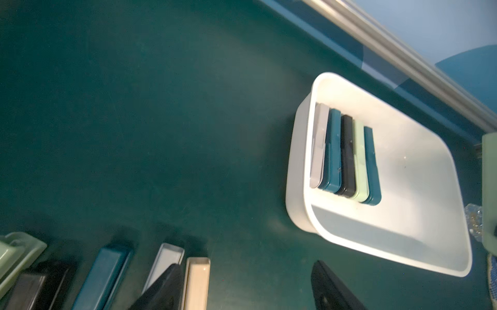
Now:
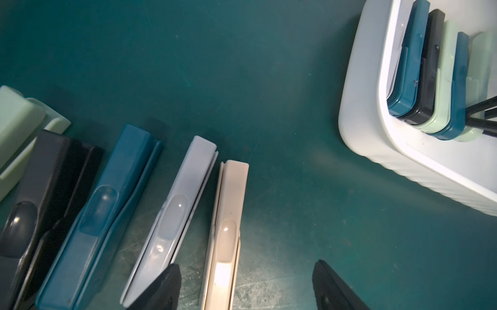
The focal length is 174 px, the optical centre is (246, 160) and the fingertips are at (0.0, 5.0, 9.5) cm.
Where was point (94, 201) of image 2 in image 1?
out of view
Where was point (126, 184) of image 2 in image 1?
[97, 307]
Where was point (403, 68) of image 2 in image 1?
[329, 159]
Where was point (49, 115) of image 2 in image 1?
[28, 247]
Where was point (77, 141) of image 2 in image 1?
[53, 268]
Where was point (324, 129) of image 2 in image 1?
[276, 207]
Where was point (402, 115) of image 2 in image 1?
[335, 192]
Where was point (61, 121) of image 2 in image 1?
[39, 249]
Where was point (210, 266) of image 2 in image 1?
out of view
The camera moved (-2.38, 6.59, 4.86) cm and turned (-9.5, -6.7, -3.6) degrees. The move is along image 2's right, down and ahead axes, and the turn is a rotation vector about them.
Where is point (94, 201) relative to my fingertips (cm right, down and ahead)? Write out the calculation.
In image 1: out of view, so can't triangulate
Estimated depth ≈ 12.7 cm
Right of the camera ≈ -11.1 cm
Down from the camera ≈ 2.8 cm
From the fingertips = (right, down, depth) - fingertips = (-11.1, 2.8, 12.7) - (0.0, 5.0, 9.5) = (-11.1, -2.2, 3.2) cm
If I closed now, would that point be between the fingertips? no
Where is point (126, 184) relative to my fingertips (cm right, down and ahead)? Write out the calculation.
In image 1: (97, 307)
Lens distortion: small, but non-square pixels can throw off triangulation
Estimated depth ≈ 13.4 cm
Right of the camera ≈ -9.3 cm
Down from the camera ≈ 1.7 cm
From the fingertips = (right, down, depth) - fingertips = (-9.3, 1.7, 13.4) - (0.0, 5.0, 9.5) = (-9.3, -3.3, 3.9) cm
If I closed now, would that point be between the fingertips? no
